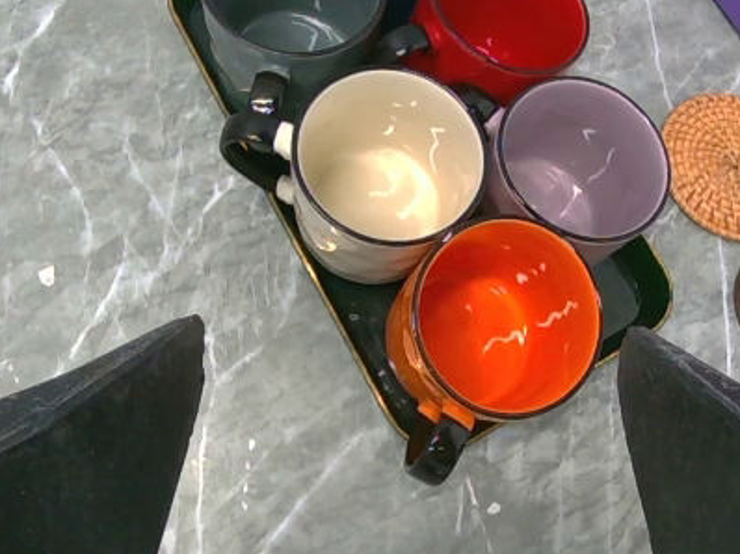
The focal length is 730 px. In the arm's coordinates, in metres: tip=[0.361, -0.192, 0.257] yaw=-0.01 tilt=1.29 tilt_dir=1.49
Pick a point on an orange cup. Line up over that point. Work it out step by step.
Orange cup: pixel (497, 318)
Going straight down, the gripper lands at: (320, 468)
Gap right in the image ~ 0.087 m
Gap up in the image ~ 0.079 m
Image right, in the arm's axes = (cos(yaw), sin(yaw)) = (cos(-0.01), sin(-0.01)) = (1.000, -0.010)
Image up, in the arm's axes = (-sin(yaw), cos(yaw)) = (0.010, 1.000)
Move = gap right * image right + gap up * image up = 0.087 * (1.000, -0.010) + 0.079 * (0.010, 1.000) = (0.088, 0.078) m
Target = tip + move = (0.361, -0.192) + (0.088, 0.078) = (0.449, -0.114) m
Distance to move = sqrt(0.088**2 + 0.078**2) = 0.118 m
Lined up before the move (within 0.02 m)? 0.118 >= 0.02, so no
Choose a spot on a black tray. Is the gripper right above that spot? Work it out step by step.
Black tray: pixel (633, 272)
Going straight down, the gripper lands at: (320, 468)
Gap right in the image ~ 0.173 m
Gap up in the image ~ 0.117 m
Image right, in the arm's axes = (cos(yaw), sin(yaw)) = (cos(-0.01), sin(-0.01)) = (1.000, -0.010)
Image up, in the arm's axes = (-sin(yaw), cos(yaw)) = (0.010, 1.000)
Move = gap right * image right + gap up * image up = 0.173 * (1.000, -0.010) + 0.117 * (0.010, 1.000) = (0.174, 0.115) m
Target = tip + move = (0.361, -0.192) + (0.174, 0.115) = (0.535, -0.077) m
Distance to move = sqrt(0.174**2 + 0.115**2) = 0.209 m
Lined up (within 0.02 m)? 0.209 >= 0.02, so no
